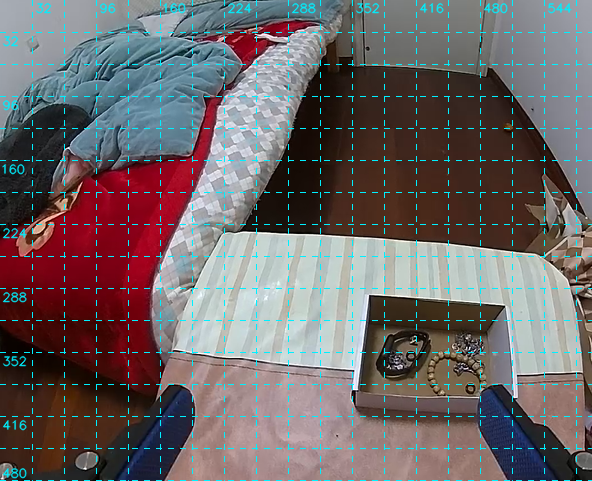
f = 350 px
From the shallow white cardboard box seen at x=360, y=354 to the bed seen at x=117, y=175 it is 26.4 in.
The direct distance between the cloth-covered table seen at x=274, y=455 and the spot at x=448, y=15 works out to 96.5 in.
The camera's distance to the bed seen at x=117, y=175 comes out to 28.4 in.
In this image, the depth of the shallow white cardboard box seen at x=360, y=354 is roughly 13.9 in.
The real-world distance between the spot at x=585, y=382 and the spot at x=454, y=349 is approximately 19.9 in.
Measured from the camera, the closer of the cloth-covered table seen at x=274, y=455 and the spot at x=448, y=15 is the cloth-covered table seen at x=274, y=455.
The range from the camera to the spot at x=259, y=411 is 15.5 in.
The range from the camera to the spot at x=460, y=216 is 46.1 in.
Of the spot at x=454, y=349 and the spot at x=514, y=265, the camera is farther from the spot at x=514, y=265.
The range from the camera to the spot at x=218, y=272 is 21.7 in.
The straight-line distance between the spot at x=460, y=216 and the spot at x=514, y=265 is 29.8 in.
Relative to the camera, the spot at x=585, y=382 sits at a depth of 21.2 in.
